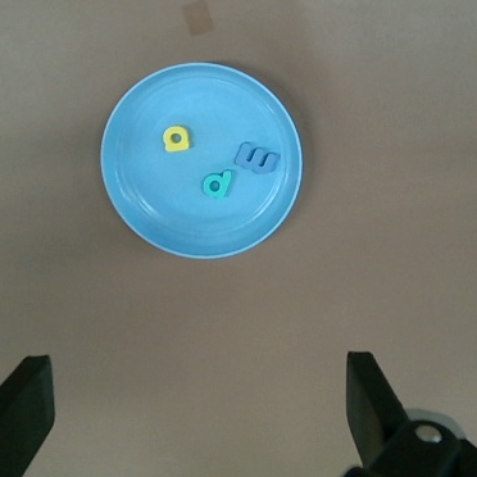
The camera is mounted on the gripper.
Figure out the distance from the fingertips to the blue plate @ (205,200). In cm, please. Round it.
36 centimetres
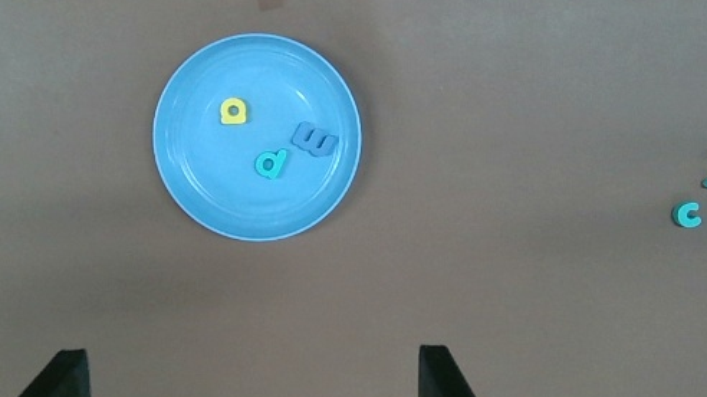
Figure out the distance from the fingertips to the blue plate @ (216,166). In cm, please. Round it.
40 centimetres
